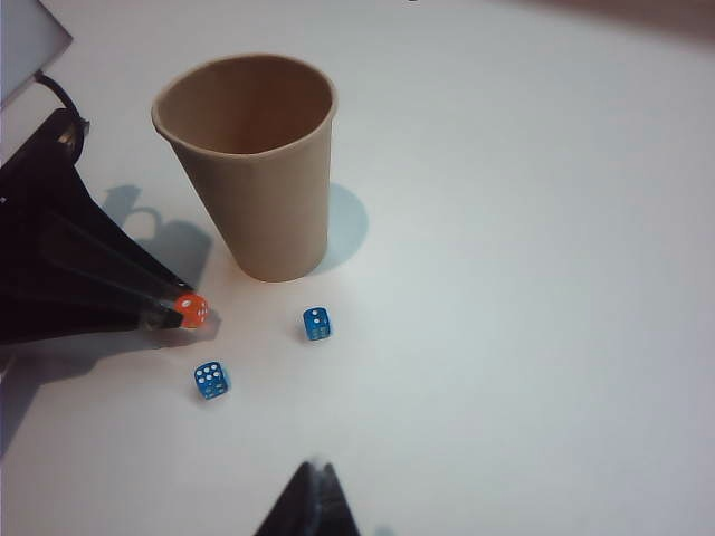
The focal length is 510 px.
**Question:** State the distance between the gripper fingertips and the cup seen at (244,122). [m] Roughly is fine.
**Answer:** approx. 0.20 metres

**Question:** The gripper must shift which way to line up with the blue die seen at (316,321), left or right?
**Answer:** left

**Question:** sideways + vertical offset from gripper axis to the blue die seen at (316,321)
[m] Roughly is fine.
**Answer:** 0.02 metres left, 0.07 metres down

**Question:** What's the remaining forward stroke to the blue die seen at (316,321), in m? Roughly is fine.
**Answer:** approx. 0.13 metres

